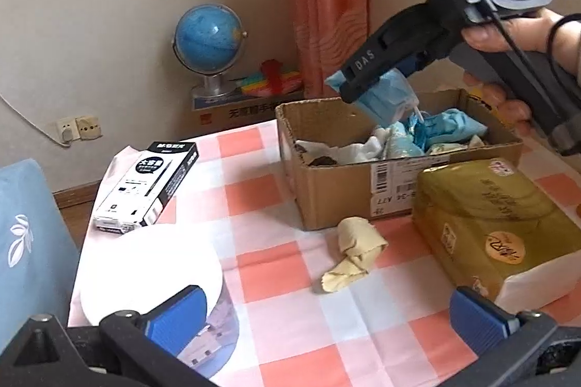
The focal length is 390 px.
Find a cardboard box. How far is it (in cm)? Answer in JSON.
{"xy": [333, 182], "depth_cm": 32.0}
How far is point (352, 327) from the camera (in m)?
0.27
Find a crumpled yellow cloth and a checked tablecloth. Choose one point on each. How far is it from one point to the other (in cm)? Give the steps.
Crumpled yellow cloth: pixel (351, 260), depth ≈ 30.7 cm
Checked tablecloth: pixel (281, 260), depth ≈ 32.8 cm
Gap in the image plane ≈ 5.9 cm
Depth gap = 32.8 - 30.7 = 2.1 cm
Total distance = √(gap in the image plane² + depth gap²) = √(5.9² + 2.1²) = 6.3 cm
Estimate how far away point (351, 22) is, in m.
0.88
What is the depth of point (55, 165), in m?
1.18
